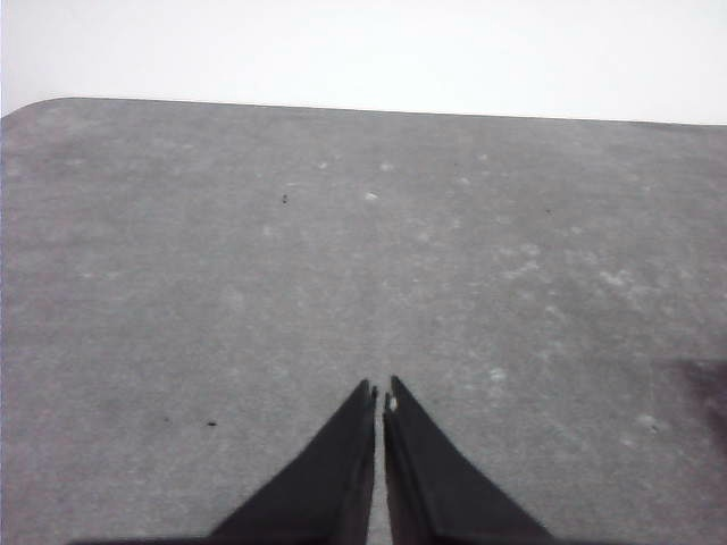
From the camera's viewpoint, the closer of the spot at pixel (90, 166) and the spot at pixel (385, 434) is the spot at pixel (385, 434).
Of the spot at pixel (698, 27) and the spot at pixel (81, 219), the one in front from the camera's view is the spot at pixel (81, 219).
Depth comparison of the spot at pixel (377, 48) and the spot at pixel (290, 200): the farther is the spot at pixel (377, 48).
